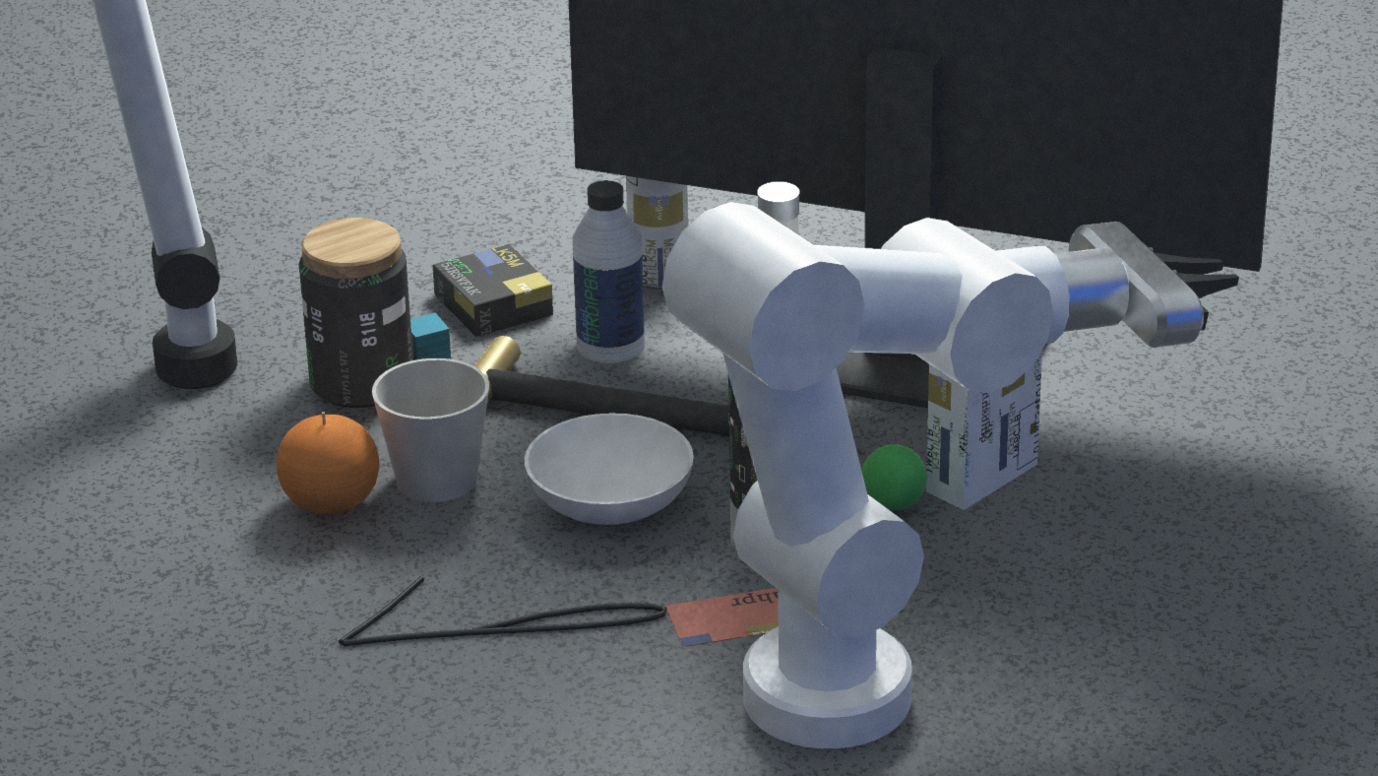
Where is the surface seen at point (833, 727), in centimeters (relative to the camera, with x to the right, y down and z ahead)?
(10.1, 23.6, 230.1)

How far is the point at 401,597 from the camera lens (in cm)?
247.8

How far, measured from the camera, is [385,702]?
237.2 cm

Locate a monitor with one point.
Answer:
(946,117)

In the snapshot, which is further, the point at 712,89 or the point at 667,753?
the point at 712,89

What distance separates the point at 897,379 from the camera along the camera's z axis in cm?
272.3

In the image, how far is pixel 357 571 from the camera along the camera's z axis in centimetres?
251.5

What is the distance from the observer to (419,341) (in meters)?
2.760

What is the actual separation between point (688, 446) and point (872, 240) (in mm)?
255

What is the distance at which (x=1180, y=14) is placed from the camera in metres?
2.538

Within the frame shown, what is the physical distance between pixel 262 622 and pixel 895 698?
48.7cm

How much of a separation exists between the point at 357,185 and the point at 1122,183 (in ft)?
2.559

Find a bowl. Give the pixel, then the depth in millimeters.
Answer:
(608, 467), 2623 millimeters

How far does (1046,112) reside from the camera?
2620mm

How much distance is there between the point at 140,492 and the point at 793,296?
0.732 metres

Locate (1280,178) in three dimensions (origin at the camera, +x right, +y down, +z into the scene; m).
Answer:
(0.543, -0.192, 3.035)

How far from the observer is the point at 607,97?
2.753 m

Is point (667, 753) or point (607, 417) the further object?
point (607, 417)

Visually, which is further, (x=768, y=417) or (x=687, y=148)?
(x=687, y=148)
